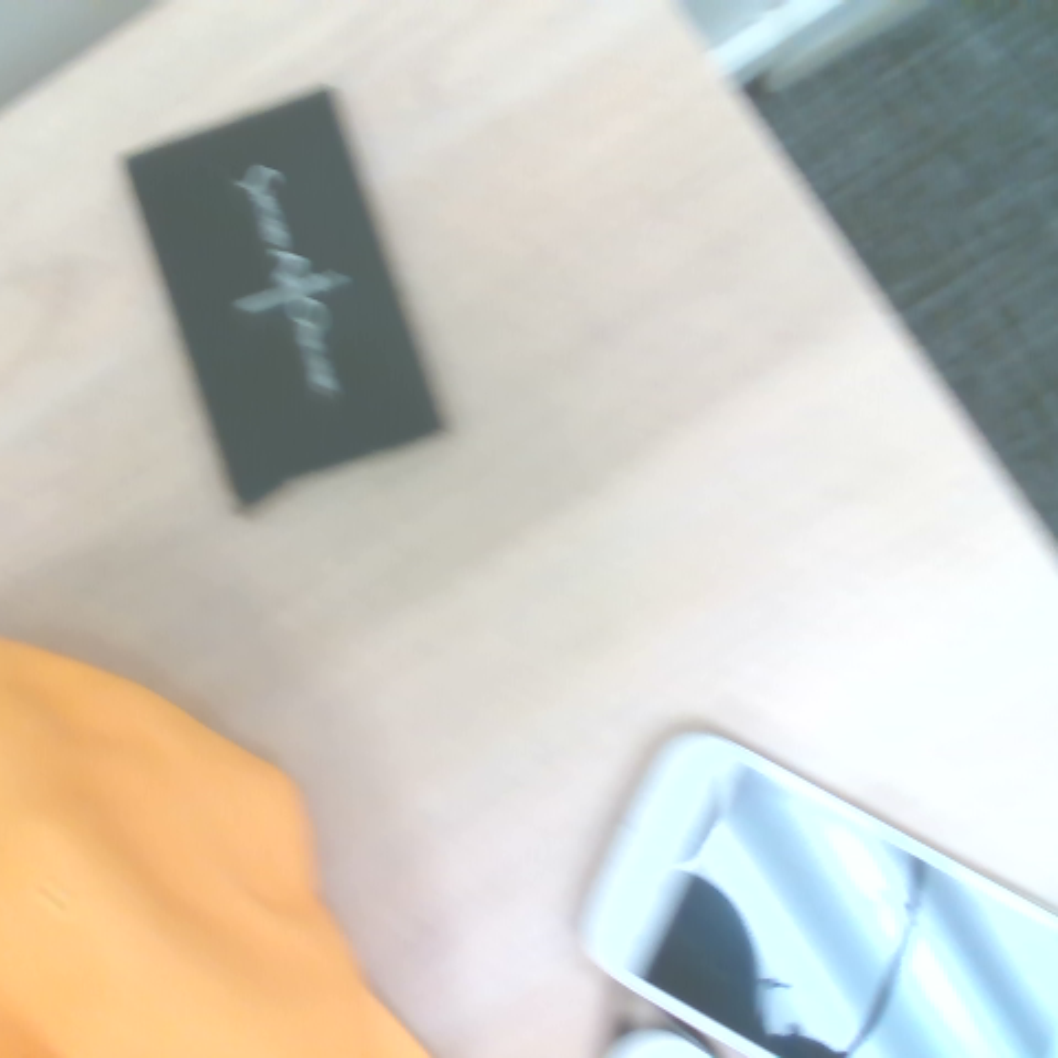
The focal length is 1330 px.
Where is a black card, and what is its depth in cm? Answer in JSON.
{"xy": [292, 318], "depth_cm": 35.7}
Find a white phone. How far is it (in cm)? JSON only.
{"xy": [801, 931], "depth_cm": 33.1}
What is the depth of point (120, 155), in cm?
36.7
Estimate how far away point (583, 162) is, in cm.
35.1
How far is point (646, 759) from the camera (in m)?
0.342
